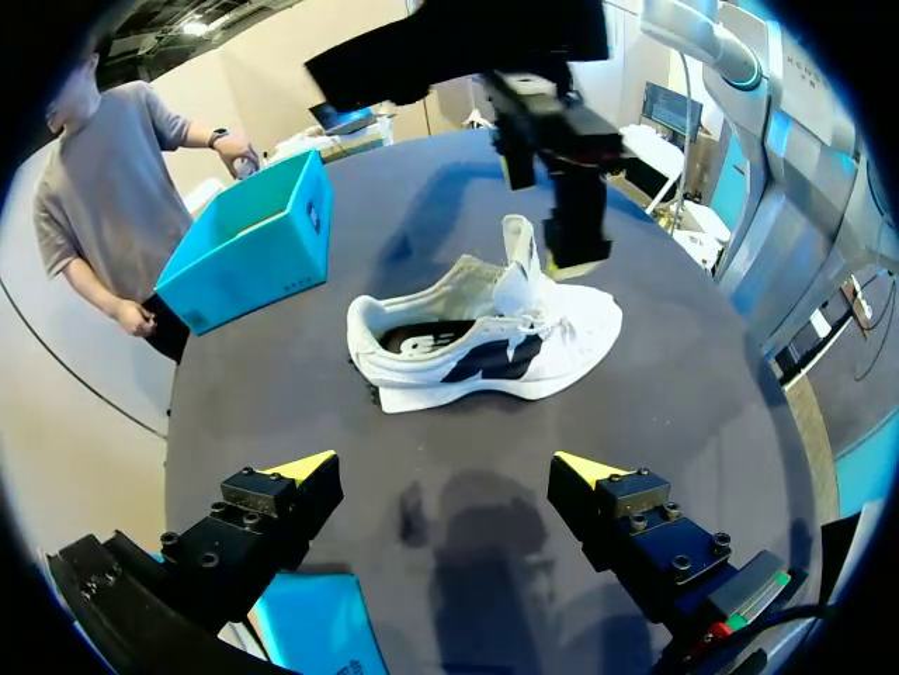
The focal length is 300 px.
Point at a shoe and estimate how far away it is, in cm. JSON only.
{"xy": [485, 329], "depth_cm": 23.7}
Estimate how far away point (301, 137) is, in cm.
139.8
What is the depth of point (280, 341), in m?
0.387
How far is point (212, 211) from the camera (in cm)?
50.4
